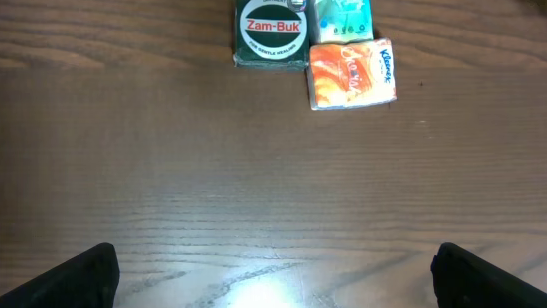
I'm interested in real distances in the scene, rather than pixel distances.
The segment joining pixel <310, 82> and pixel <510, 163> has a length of 22.6 centimeters.
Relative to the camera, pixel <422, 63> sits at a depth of 31.0 centimeters.
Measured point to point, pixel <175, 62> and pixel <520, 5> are 34.4 centimeters apart.
